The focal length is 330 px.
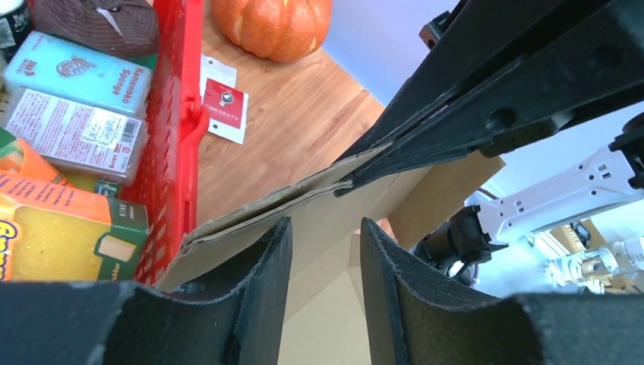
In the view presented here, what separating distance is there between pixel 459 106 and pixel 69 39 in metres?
0.421

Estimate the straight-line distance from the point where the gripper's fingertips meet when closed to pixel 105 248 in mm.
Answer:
168

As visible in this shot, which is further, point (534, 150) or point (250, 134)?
point (534, 150)

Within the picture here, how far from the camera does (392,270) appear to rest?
0.088 metres

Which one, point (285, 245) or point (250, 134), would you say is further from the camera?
point (250, 134)

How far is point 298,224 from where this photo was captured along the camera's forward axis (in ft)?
0.576

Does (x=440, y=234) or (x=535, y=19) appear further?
(x=440, y=234)

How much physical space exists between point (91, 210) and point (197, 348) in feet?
0.748

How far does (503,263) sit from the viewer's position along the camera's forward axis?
729 mm

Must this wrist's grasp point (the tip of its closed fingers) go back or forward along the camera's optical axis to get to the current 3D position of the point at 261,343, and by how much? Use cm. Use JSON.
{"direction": "back", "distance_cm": 6.8}

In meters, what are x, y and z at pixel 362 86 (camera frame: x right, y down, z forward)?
(0.080, -0.230, 0.760)

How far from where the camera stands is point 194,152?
221mm

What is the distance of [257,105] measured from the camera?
1.904ft

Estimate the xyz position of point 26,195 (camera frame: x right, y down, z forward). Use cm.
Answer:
(-19.2, 0.6, 20.7)

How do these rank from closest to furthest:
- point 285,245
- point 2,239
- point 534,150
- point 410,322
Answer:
1. point 410,322
2. point 285,245
3. point 2,239
4. point 534,150

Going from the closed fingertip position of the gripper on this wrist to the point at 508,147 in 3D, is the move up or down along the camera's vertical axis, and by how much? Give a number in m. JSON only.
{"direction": "up", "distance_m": 0.036}

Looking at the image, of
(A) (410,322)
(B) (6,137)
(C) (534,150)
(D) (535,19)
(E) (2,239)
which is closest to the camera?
(A) (410,322)

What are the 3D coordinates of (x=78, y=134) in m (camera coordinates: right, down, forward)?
(-0.241, -0.049, 0.314)

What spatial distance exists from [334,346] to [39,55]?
44.9 cm

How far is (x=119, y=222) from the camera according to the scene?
226mm

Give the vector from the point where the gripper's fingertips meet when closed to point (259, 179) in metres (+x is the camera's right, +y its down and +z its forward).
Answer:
(-0.107, -0.026, 0.369)

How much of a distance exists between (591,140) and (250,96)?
690mm

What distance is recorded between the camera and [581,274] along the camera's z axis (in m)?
0.777

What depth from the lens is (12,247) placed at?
0.641 ft

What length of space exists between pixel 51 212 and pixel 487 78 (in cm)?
25.1

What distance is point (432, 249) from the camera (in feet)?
1.960

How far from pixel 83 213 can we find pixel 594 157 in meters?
0.514
